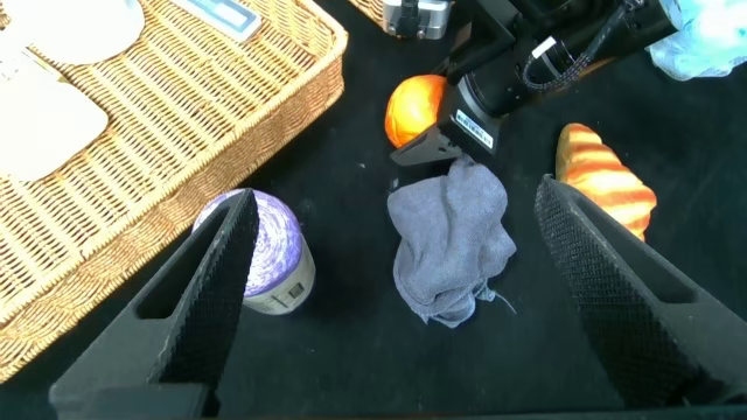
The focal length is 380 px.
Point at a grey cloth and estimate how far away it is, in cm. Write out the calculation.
Location: (447, 209)
Opposite edges: (440, 178), (464, 319)
Size in the image = sqrt((464 - 440)**2 + (319 - 178)**2) = 143 px
Real size ~ 11.5 cm
Depth = focal length * real size / size in the image = 380 * 11.5 / 143 = 30.6 cm
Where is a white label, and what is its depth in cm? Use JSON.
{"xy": [465, 121], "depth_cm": 26.7}
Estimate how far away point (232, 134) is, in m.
0.284
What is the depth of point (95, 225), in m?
0.315
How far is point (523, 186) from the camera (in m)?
0.359
